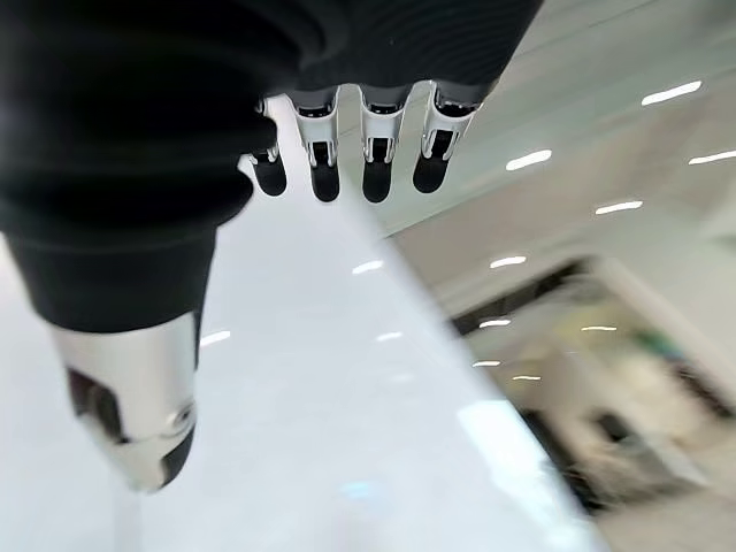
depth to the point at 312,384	20.2in
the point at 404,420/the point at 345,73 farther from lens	the point at 404,420
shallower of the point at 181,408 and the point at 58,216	the point at 58,216
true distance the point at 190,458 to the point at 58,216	18.5in
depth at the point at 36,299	2.8in
